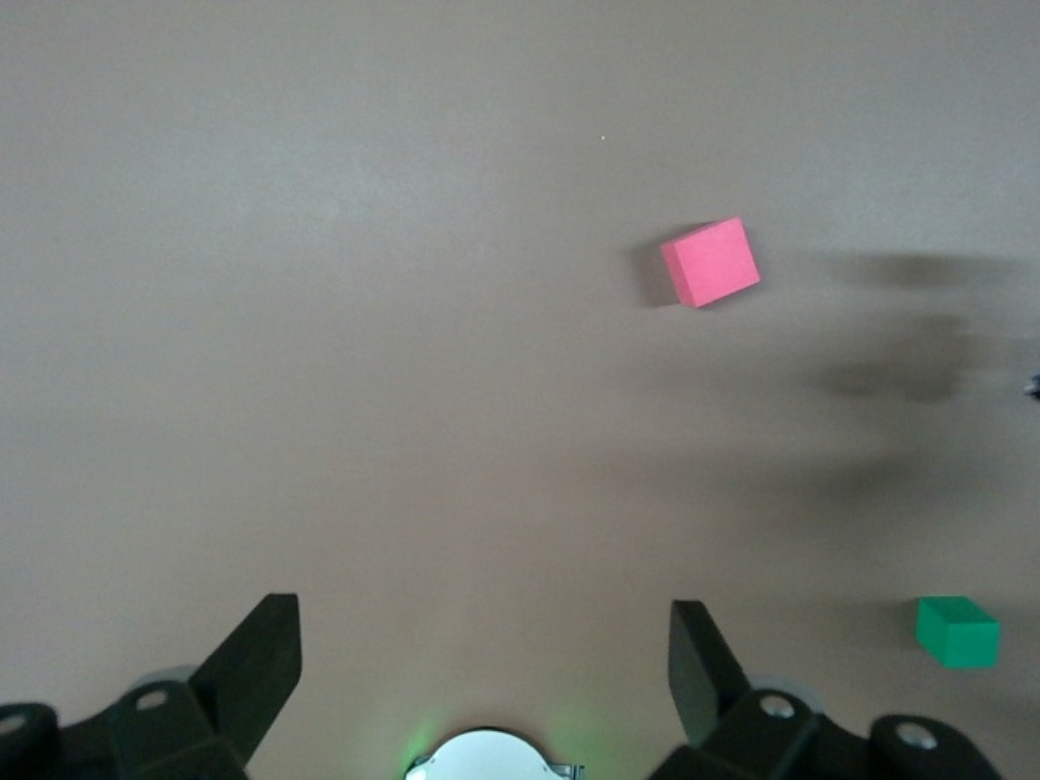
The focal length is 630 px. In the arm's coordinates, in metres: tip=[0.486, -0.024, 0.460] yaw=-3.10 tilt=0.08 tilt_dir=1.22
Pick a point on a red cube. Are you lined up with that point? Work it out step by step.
Red cube: at (709, 264)
Spot straight below the gripper: (529, 382)
Gap right in the image ≈ 0.159 m
Gap up in the image ≈ 0.108 m
Image right, in the arm's axes = (cos(yaw), sin(yaw)) = (cos(-3.10), sin(-3.10)) = (-0.999, -0.042)
Image up, in the arm's axes = (-sin(yaw), cos(yaw)) = (0.042, -0.999)
Move = gap right × image right + gap up × image up = 0.159 × (-0.999, -0.042) + 0.108 × (0.042, -0.999) = (-0.154, -0.115) m
Goal = tip + move = (0.486, -0.024) + (-0.154, -0.115) = (0.332, -0.139) m
Distance to move = √((-0.154)² + (-0.115)²) = 0.192 m
Lined up (within 0.02 m)? 0.192 ≥ 0.02, so no
